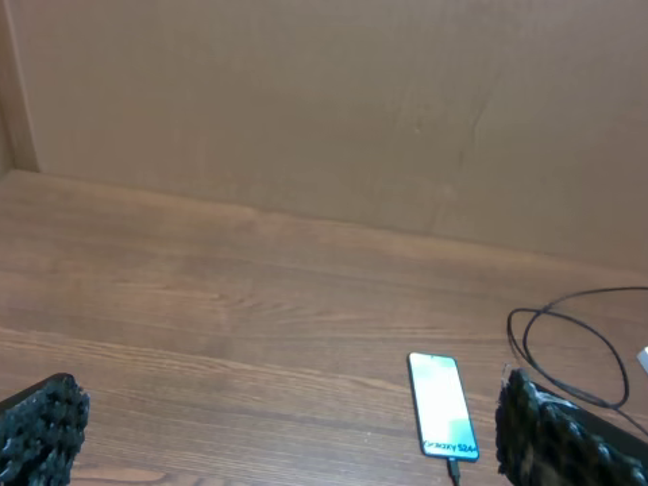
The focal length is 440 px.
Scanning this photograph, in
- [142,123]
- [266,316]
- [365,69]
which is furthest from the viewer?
[142,123]

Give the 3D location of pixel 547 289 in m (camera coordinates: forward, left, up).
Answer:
(0.891, -0.440, -0.092)

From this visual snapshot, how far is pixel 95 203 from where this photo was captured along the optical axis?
82.1 centimetres

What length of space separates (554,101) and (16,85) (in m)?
0.954

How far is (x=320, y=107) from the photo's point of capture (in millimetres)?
783

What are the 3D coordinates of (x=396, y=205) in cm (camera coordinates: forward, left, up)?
(91.3, -14.7, 7.6)

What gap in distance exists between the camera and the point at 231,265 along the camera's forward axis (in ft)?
2.516

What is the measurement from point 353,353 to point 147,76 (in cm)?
58.2

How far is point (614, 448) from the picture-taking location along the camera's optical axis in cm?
6.8

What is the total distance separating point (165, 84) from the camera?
29.68 inches

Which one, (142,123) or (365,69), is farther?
(142,123)

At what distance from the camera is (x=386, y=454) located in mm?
563

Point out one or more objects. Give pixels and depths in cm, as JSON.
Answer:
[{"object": "brown wall", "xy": [336, 108], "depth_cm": 78.5}]

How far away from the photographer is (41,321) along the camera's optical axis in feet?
1.972

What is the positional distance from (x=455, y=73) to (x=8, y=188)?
847 millimetres

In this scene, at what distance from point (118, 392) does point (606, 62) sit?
89.8cm

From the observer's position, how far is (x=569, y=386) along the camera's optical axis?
710 mm

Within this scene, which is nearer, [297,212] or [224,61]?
[224,61]
